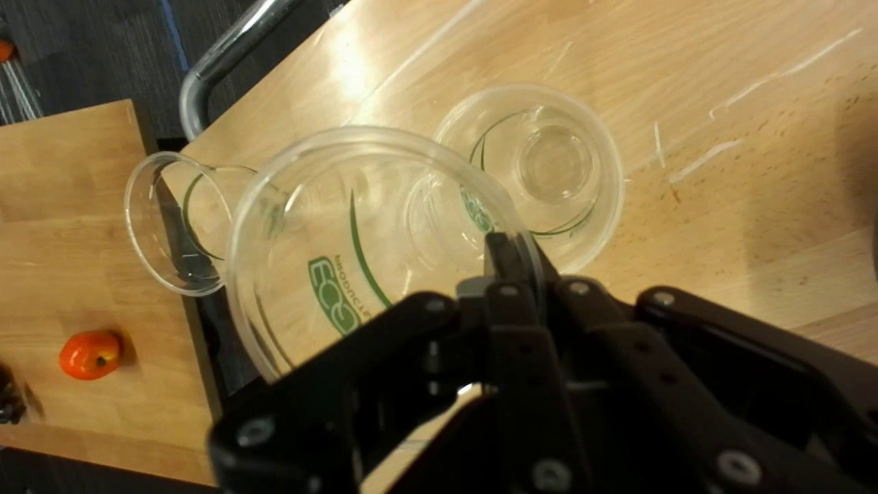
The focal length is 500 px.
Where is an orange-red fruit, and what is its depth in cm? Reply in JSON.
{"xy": [90, 355], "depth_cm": 75.3}
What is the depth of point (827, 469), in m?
0.078
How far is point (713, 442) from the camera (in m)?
0.071
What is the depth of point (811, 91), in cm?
27.5
